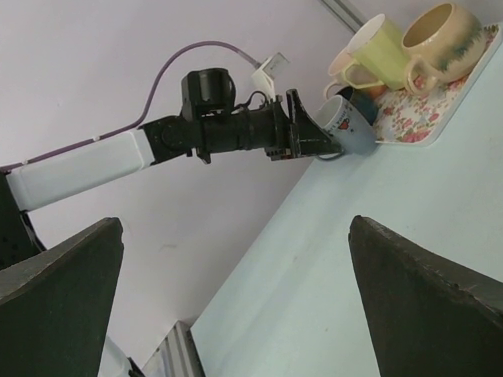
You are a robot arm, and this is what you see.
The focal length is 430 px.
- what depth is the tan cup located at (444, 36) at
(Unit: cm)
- 56.6 centimeters
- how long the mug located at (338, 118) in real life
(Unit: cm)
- 10.6 centimeters
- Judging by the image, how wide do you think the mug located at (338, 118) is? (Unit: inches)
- 2.2 inches
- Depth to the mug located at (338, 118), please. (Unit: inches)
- 25.6 inches
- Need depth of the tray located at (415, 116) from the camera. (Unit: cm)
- 65.5 centimeters
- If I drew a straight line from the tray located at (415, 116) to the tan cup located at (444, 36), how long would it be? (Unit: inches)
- 5.1 inches
